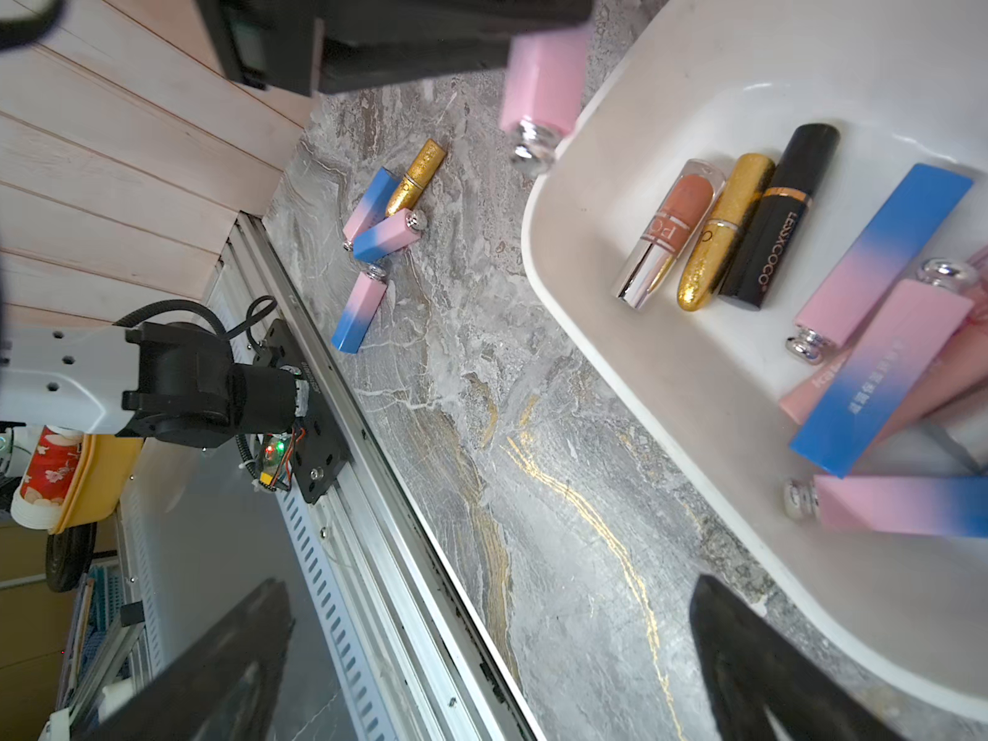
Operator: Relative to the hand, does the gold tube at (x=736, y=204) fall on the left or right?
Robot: right
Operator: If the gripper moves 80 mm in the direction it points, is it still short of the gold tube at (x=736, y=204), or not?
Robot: yes
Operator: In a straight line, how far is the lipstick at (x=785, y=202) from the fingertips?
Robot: 202 mm
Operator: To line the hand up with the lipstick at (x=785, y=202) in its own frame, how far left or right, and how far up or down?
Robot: right: 131 mm and up: 66 mm
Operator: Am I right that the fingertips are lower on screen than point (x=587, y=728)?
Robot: no
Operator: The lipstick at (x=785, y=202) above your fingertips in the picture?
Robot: yes
